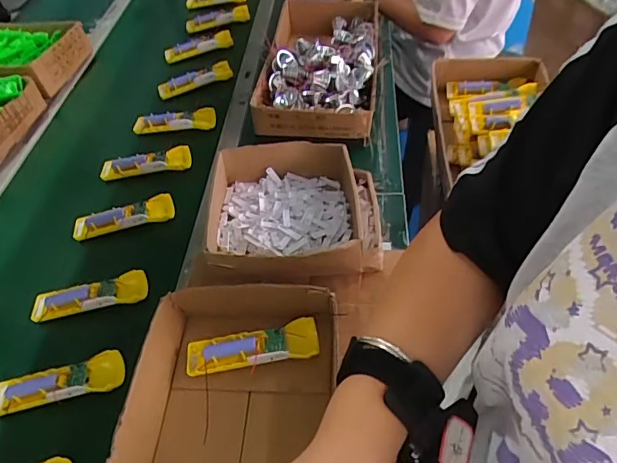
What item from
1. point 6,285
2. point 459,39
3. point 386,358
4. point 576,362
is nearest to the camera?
point 576,362

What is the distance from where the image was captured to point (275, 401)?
56.8 cm

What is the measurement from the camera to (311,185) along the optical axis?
2.374ft

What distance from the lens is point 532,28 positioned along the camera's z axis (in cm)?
174.2

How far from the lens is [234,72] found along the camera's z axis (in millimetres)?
1063

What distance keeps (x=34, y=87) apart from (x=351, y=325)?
880mm

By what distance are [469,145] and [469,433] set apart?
0.65 metres

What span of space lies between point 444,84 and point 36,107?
0.88 metres

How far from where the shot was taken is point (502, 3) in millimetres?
1013

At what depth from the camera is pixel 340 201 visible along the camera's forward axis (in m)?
0.70

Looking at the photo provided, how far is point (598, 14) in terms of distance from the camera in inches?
69.73

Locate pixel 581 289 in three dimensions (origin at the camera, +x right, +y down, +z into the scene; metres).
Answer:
(0.118, 0.025, 0.204)

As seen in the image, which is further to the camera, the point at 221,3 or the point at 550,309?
the point at 221,3

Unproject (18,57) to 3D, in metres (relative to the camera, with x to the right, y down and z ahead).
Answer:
(-0.701, -0.419, 1.141)

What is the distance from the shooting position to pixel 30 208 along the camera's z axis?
1010 mm

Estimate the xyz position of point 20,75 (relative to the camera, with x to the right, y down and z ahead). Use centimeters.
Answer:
(-62.0, -33.5, 101.6)

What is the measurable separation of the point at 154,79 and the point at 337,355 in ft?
2.69

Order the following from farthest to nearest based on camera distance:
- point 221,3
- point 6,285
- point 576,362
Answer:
point 221,3, point 6,285, point 576,362

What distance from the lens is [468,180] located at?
348mm

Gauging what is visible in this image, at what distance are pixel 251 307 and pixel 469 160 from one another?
19.70 inches

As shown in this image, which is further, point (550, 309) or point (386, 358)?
point (386, 358)

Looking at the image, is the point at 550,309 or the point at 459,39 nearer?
the point at 550,309

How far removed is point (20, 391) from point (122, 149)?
0.58 metres
